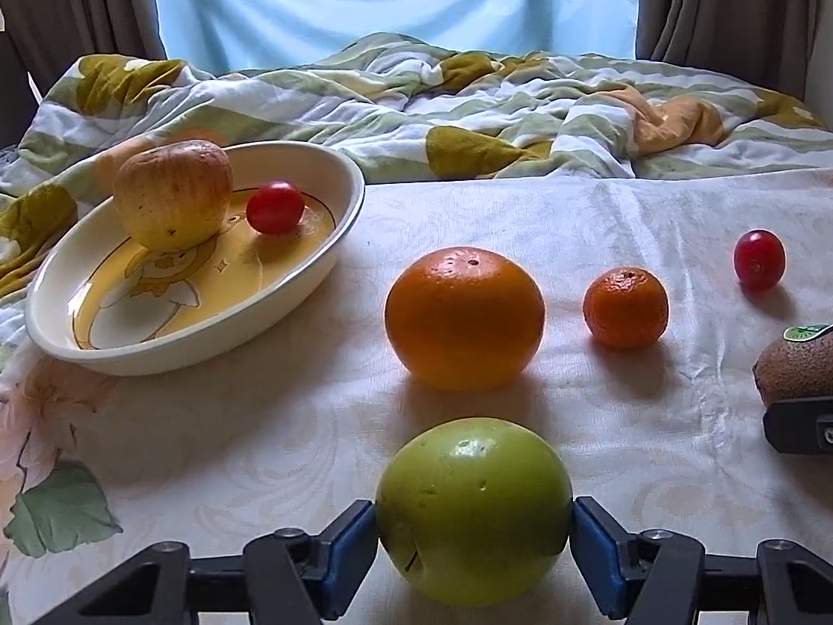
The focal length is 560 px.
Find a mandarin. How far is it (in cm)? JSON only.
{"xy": [625, 309], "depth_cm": 21.2}
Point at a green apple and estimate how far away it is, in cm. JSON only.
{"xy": [472, 509], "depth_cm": 12.0}
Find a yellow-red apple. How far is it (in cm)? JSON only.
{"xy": [175, 191], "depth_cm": 24.5}
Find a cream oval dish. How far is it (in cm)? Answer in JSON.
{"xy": [63, 326], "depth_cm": 23.3}
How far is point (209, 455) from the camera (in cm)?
19.6
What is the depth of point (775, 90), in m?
1.128
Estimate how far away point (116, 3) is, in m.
0.921
